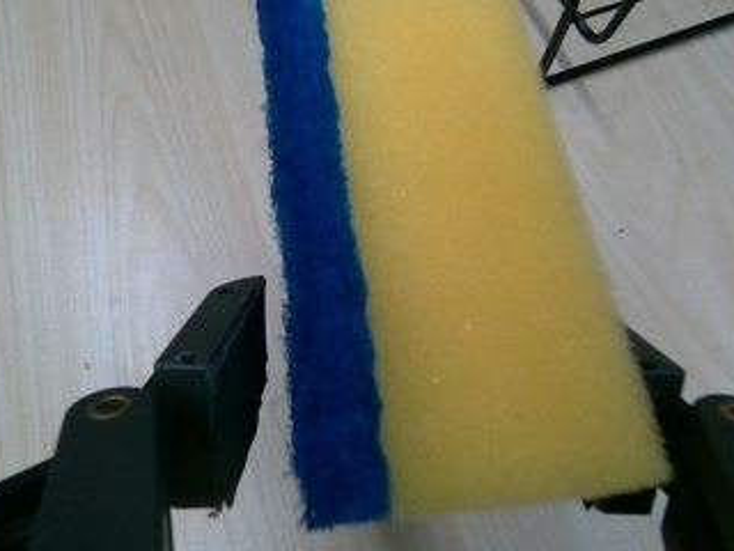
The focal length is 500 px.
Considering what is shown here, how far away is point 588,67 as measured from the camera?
198mm

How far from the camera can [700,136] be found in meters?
0.190

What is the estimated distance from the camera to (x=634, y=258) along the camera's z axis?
0.173 metres

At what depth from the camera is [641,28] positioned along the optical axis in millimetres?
206

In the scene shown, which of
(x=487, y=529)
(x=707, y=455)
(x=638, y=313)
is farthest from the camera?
(x=638, y=313)

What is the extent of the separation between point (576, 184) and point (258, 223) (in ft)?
0.376

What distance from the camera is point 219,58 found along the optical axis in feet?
0.656

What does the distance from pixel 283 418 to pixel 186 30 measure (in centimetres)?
16.3

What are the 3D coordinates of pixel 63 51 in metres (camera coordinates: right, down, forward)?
(-0.126, -0.093, 0.200)

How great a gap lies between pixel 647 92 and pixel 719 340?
0.318ft

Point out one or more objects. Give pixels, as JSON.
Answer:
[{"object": "sponge", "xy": [455, 251]}]

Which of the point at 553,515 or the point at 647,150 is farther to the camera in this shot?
the point at 647,150

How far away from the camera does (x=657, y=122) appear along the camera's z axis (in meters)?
0.191

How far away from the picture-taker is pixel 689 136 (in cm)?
19.0

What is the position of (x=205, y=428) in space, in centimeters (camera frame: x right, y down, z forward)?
(-2.3, 2.2, 6.9)

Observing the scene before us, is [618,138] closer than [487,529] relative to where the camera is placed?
No

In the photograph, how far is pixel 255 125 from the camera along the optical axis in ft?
0.621

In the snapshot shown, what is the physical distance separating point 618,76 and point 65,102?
218mm
